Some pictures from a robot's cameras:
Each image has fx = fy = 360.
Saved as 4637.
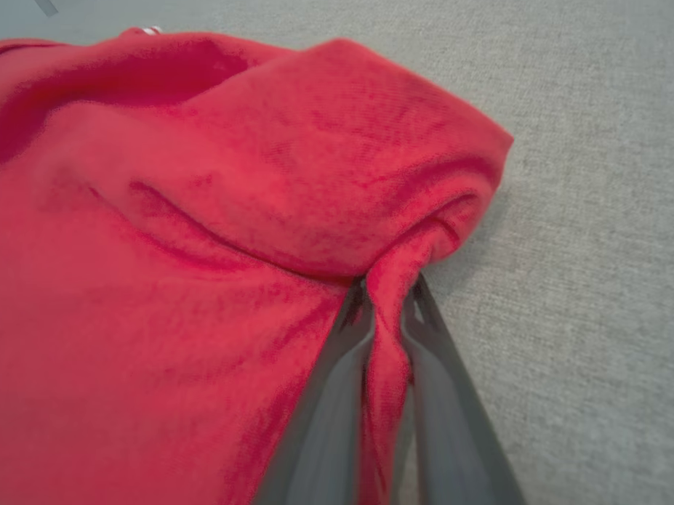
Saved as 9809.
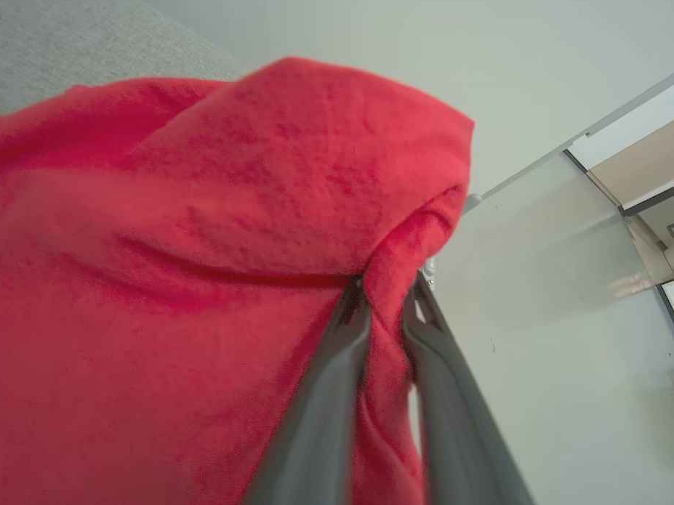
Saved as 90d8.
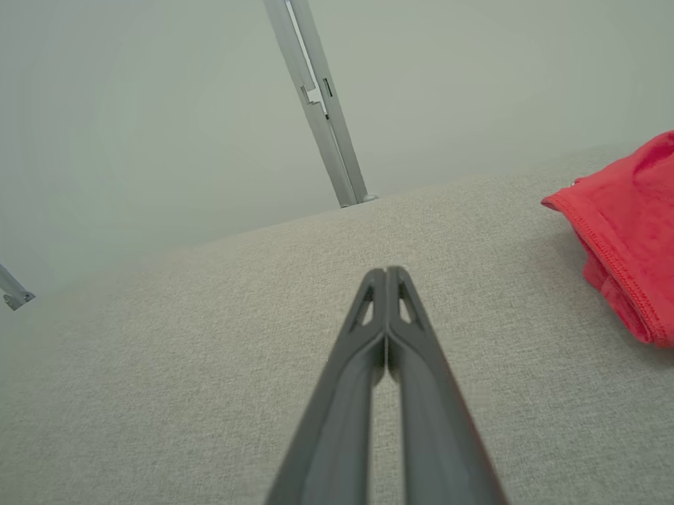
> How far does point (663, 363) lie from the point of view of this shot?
18.9 cm
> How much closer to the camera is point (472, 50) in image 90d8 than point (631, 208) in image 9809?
259.0 cm
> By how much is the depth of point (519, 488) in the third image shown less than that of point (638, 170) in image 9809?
274.8 cm
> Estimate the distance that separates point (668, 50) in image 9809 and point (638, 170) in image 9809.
323.7 cm
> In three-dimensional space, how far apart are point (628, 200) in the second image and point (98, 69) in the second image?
425.3 cm
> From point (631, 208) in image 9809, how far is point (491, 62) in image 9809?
375.3 cm
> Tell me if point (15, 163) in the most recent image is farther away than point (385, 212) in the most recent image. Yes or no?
Yes
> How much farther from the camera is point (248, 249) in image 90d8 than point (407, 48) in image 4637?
30.8 cm
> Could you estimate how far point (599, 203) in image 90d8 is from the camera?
23.0 cm
